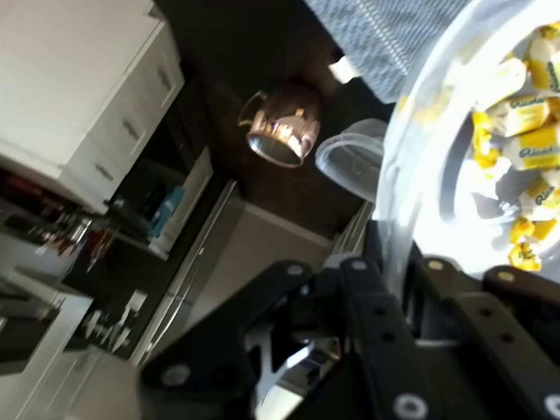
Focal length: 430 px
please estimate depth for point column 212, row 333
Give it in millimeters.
98 mm
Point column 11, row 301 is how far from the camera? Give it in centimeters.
245.6 cm
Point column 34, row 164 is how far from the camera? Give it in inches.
63.3 in
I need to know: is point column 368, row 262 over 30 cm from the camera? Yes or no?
No
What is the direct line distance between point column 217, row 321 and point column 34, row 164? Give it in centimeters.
174.9 cm
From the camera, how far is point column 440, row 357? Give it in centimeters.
9.0 cm
